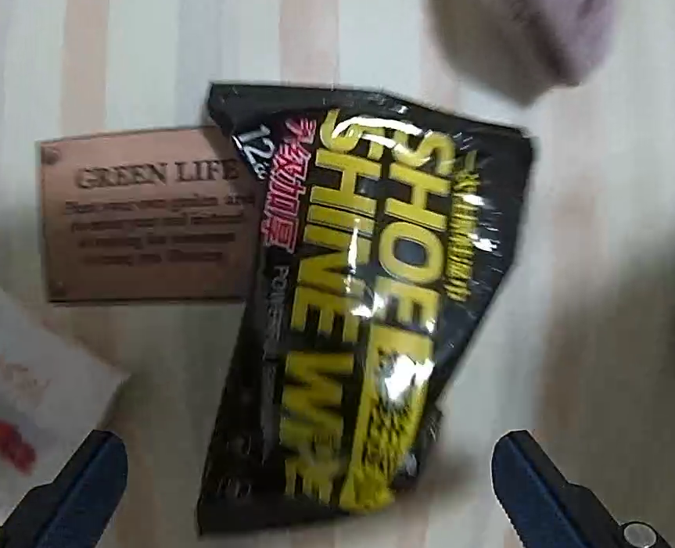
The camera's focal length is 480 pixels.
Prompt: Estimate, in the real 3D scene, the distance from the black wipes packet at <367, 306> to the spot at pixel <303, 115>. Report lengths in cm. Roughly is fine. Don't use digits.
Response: Five centimetres.

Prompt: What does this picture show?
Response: A shiny black packet of shoe shine wipes lies partly over a brown "GREEN LIFE" label on a striped surface, with a white item at the left, a pinkish-purple object at the top and two dark gripper tips at the bottom.

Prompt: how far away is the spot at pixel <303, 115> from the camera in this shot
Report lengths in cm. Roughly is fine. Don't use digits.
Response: Ten centimetres.

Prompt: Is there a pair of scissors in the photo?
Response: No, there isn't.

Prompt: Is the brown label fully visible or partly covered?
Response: The brown label is partly covered at its right end.

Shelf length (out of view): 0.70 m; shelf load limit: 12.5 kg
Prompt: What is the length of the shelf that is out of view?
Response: The shelf is 0.70 m long.

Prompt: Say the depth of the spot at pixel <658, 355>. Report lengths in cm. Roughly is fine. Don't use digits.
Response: Thirteen centimetres.

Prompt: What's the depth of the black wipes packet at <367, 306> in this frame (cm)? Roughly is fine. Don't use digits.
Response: Eleven centimetres.

